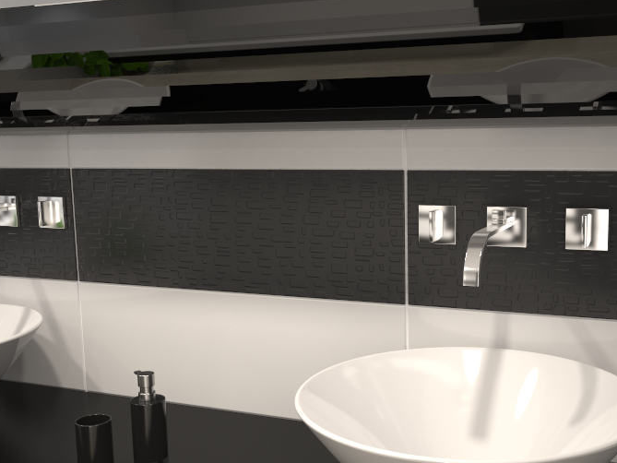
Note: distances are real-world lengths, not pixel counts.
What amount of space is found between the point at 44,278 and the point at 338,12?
3.69 ft

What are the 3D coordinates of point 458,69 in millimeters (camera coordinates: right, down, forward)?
(248, -267, 1343)

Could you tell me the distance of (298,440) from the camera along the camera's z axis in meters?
1.70

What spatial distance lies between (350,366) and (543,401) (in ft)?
1.17

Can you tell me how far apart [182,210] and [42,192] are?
0.41 m

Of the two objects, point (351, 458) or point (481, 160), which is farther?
point (481, 160)

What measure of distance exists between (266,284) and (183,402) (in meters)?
0.38

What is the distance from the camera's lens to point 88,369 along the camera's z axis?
208 cm

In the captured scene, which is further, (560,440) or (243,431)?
(243,431)

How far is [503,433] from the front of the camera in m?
1.45

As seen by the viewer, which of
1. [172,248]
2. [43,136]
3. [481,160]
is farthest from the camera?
[43,136]

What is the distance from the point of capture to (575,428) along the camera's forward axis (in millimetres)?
1354

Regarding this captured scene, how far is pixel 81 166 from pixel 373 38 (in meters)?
0.92

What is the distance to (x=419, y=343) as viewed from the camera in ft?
5.47

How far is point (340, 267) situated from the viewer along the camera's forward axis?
5.67 feet

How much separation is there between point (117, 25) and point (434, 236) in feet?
2.39

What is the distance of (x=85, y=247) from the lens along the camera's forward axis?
6.66 ft

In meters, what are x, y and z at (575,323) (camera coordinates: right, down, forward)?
(0.51, 0.17, 1.52)

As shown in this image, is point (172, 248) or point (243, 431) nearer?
point (243, 431)

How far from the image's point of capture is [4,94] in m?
1.80

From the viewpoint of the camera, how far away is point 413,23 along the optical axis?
4.39 feet

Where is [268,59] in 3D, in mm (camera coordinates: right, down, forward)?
(-70, -308, 1480)

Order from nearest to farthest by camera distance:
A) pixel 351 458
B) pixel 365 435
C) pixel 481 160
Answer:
1. pixel 351 458
2. pixel 365 435
3. pixel 481 160
